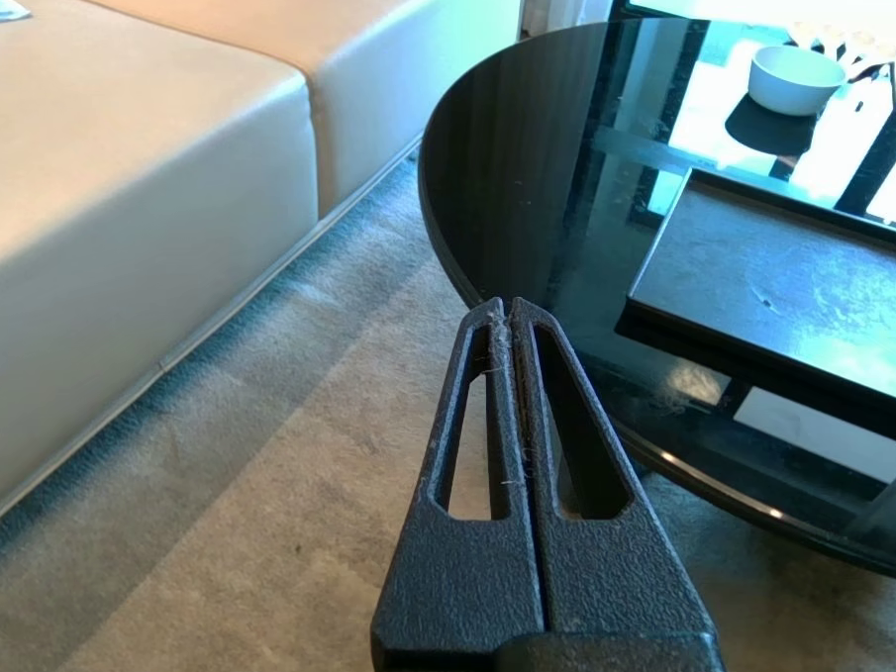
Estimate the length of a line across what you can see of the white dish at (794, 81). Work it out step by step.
True size ~ 10.4 cm
Edge pixels: (750, 71), (834, 90)
Size in the image = sqrt((834 - 750)**2 + (90 - 71)**2) = 86 px
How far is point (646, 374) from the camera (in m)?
0.508
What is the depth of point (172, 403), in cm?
102.8
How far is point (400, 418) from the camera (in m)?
1.030
